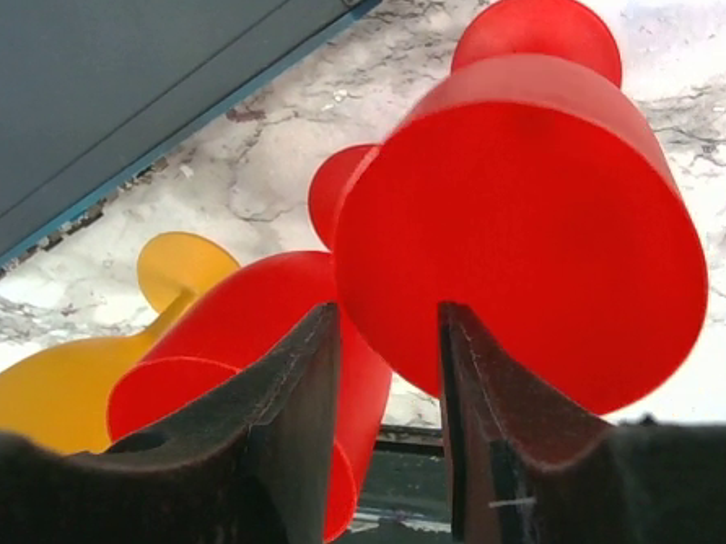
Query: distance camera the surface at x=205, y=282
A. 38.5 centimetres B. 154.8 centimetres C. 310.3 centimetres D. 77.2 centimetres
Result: A. 38.5 centimetres
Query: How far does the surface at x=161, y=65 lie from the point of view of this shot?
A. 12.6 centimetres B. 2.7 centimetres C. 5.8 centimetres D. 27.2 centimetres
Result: D. 27.2 centimetres
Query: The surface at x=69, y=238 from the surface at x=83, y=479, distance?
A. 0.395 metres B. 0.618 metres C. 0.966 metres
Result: A. 0.395 metres
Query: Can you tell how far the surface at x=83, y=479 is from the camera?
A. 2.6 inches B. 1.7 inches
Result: B. 1.7 inches
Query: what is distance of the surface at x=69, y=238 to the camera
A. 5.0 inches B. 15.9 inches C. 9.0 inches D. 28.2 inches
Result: B. 15.9 inches
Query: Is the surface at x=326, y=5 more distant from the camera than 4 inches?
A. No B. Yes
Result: B. Yes
